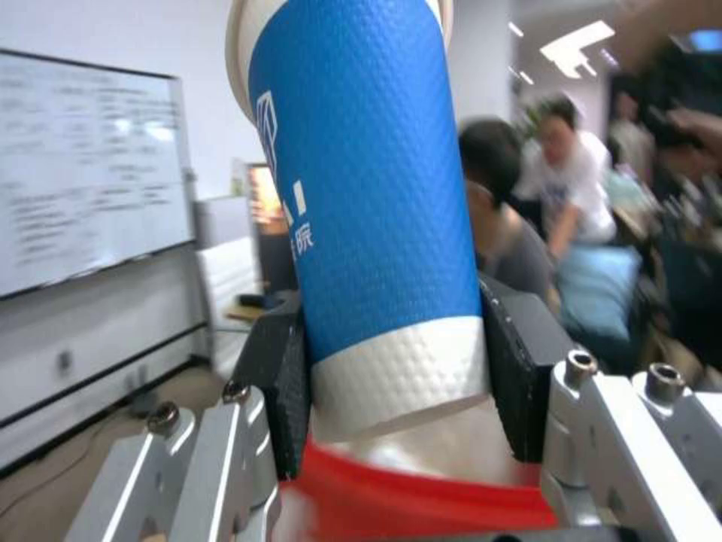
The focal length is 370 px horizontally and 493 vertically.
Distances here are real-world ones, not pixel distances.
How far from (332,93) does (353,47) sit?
0.033 feet

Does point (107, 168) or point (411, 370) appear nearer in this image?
point (411, 370)

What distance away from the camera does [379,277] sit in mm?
87

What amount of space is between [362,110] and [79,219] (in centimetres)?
248.0

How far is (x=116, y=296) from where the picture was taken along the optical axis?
92.08 inches

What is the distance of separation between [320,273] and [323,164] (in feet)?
0.067

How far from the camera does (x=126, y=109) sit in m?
2.197

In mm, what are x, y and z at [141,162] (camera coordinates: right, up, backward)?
(-1377, 520, -2281)

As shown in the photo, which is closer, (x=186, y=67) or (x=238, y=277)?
(x=238, y=277)

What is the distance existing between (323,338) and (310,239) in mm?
19

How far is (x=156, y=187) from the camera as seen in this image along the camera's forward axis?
7.786ft

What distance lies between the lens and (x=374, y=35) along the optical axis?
91mm

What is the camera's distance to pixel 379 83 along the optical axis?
90 mm

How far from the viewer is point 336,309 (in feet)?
0.296

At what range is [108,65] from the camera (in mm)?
2136

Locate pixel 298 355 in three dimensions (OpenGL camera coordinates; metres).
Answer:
(-0.016, -0.016, -0.094)

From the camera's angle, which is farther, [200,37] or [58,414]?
[200,37]
